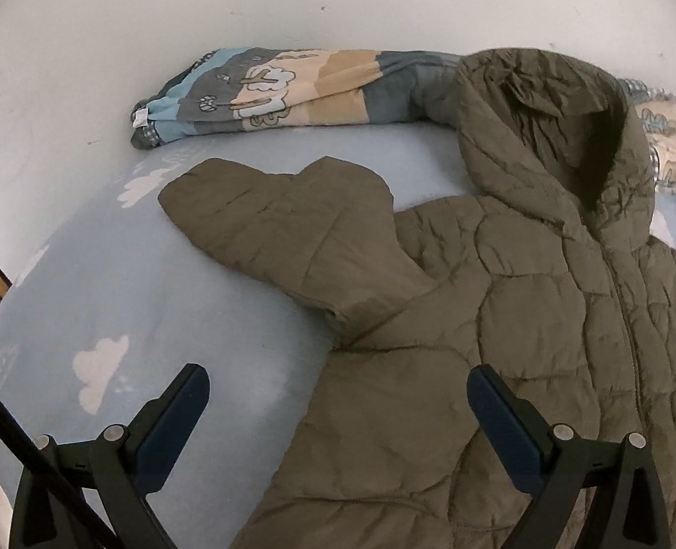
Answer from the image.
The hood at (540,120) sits 34.3cm from the camera.
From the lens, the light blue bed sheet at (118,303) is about 30.4cm away.
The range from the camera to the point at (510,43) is 62.3cm.
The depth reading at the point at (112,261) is 36.0cm.
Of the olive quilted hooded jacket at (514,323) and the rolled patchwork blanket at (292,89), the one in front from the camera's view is the olive quilted hooded jacket.
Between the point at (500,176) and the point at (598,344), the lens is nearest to the point at (598,344).
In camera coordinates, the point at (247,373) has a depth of 23.5cm.
